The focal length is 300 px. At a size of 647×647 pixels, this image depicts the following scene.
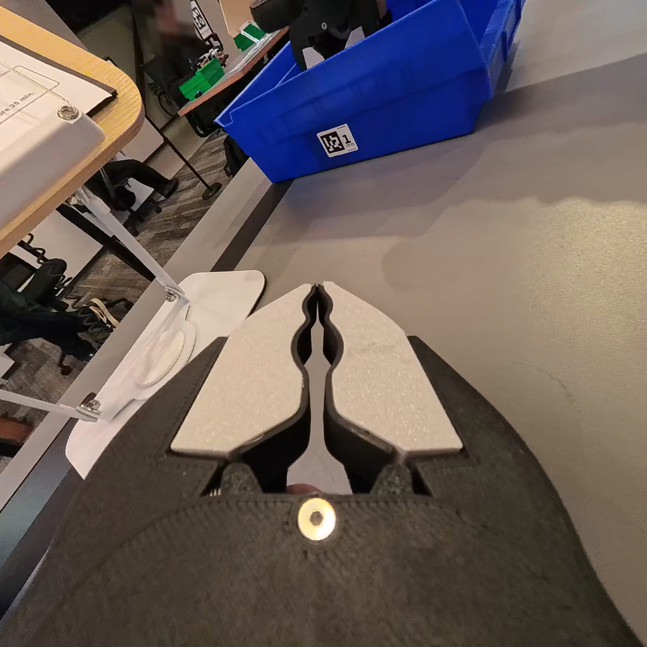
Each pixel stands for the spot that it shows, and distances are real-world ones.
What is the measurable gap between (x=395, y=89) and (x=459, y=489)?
304 mm

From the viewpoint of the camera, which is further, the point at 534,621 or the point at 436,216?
the point at 436,216

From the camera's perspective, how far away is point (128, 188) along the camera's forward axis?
3.71m

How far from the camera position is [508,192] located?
20.9cm

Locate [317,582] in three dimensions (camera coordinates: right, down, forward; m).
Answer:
(-0.001, 0.036, 0.044)

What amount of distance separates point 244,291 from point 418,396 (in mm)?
249

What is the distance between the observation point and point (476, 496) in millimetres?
57

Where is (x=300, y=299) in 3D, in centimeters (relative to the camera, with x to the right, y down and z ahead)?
(-0.9, -1.0, 11.2)

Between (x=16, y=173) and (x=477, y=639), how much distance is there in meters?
0.27

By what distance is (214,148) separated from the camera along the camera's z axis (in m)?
4.06

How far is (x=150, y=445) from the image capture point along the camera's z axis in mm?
64

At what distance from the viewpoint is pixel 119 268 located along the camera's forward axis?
310.1cm

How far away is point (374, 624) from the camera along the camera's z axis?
41 mm

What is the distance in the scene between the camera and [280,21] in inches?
9.44

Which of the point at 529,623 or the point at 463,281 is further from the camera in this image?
the point at 463,281

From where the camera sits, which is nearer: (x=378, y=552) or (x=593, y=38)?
(x=378, y=552)

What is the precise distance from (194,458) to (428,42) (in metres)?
0.30

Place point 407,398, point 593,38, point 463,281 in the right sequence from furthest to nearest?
point 593,38 → point 463,281 → point 407,398

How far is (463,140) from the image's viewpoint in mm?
266

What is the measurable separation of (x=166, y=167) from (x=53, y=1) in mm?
3450

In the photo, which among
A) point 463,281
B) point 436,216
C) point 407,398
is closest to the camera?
point 407,398

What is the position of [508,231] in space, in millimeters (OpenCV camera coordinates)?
(119, -60, 192)

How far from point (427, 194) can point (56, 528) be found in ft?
1.34
